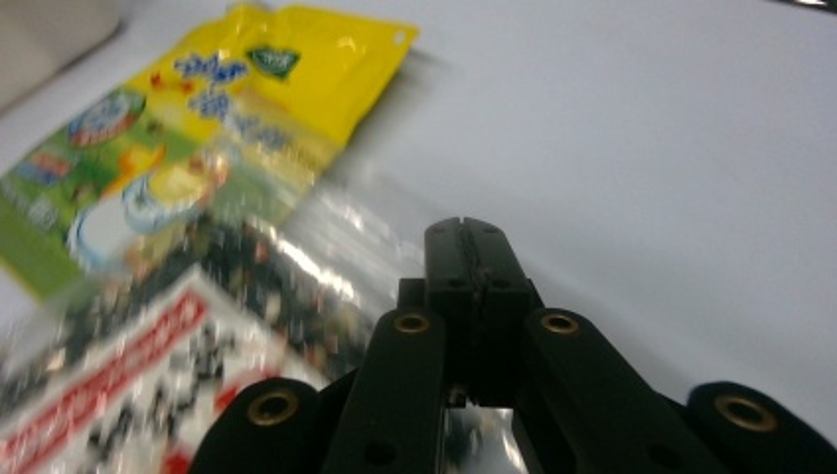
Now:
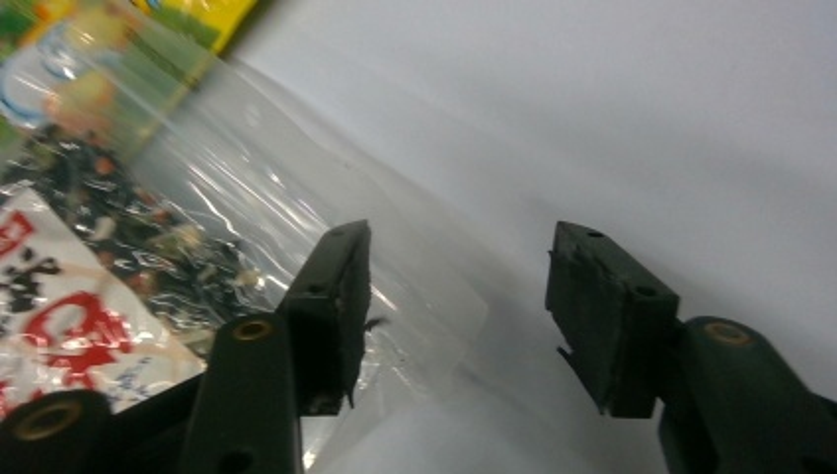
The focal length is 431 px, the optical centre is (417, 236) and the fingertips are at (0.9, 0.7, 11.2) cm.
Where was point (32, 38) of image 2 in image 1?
[119, 186]
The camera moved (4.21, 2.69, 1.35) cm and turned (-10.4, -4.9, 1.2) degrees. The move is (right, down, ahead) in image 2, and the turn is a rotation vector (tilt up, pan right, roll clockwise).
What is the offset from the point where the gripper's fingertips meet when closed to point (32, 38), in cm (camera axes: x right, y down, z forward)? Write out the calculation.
Same point in image 1: (119, 186)
Lens distortion: small
With the camera's turn undone = (119, 186) rotated by (10.4, 4.9, -1.2) degrees = (159, 115)
Disparity in x = 159 − 32 = 127 px
Pixels from centre = 159 − 417 = -258 px
Depth = (focal length × move right − pixels from centre × move ahead) / disparity = (431 × 4.21 − (-258) × 1.35) / 127 = (1814.51 − (-348.3)) / 127 = 2162.81 / 127 = 17.0 cm
Right of the camera = (x − centre x) × depth / focal length = (32 − 417) × 17.0 / 431 = -15.2 cm
Down from the camera = (y − centre y) × depth / focal length = (38 − 236) × 17.0 / 431 = -7.8 cm
From the fingertips = (right, down, depth) − fingertips = (-15.2, -7.8, 17.0) − (0.9, 0.7, 11.2) = (-16.1, -8.5, 5.8) cm
Would closing now pinch that exact spot? no
